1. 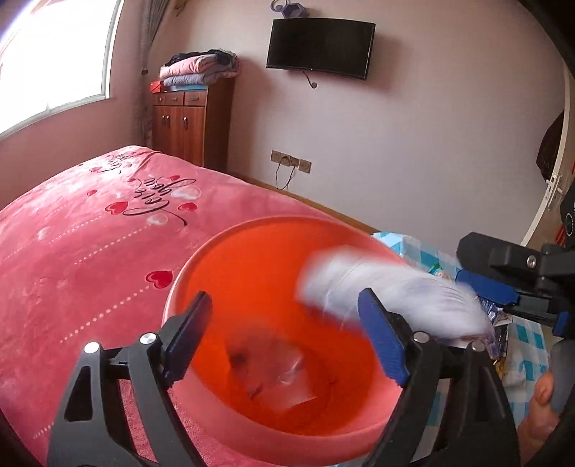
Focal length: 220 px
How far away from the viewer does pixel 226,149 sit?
From the lens, pixel 226,149 is about 6.2 feet away.

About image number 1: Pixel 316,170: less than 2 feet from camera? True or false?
False.

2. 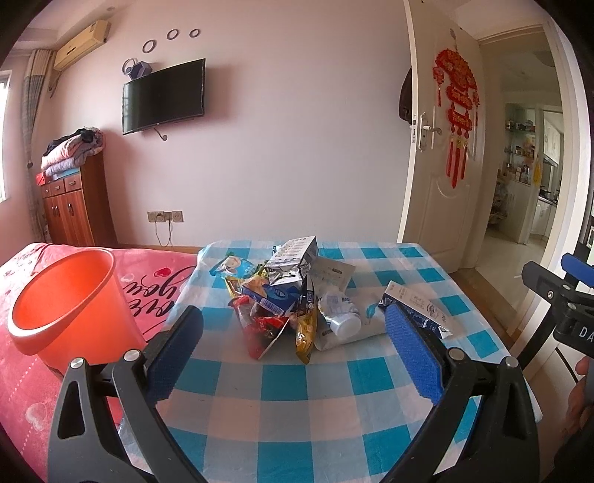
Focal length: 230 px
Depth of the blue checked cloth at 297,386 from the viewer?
The blue checked cloth at 297,386 has a depth from the camera of 0.8 feet.

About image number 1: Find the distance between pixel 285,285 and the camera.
Seen from the camera, pixel 285,285 lies at a depth of 0.8 feet.

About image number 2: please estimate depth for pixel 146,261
Pixel 146,261 has a depth from the camera of 2.2 feet.

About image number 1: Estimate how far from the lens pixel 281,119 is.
The camera sees pixel 281,119 at a depth of 5.0 feet.

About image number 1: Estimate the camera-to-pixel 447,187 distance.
From the lens, pixel 447,187 is about 3.7 feet away.

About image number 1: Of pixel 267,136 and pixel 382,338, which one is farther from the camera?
Ranking pixel 382,338 and pixel 267,136 by depth, the farther comes out as pixel 267,136.

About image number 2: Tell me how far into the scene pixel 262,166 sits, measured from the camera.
Seen from the camera, pixel 262,166 lies at a depth of 4.7 feet.

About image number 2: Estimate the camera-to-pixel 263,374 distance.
Along the camera's viewing axis, pixel 263,374 is 0.9 feet out.

